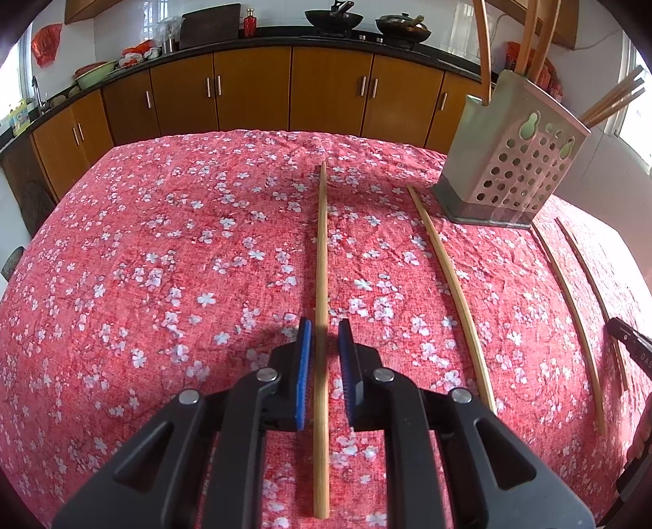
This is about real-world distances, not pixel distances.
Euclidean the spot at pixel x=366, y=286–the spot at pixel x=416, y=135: 138.6 cm.
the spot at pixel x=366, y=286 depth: 15.3 cm.
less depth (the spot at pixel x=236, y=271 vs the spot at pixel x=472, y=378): The spot at pixel x=472, y=378.
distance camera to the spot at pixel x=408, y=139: 124.6 cm.
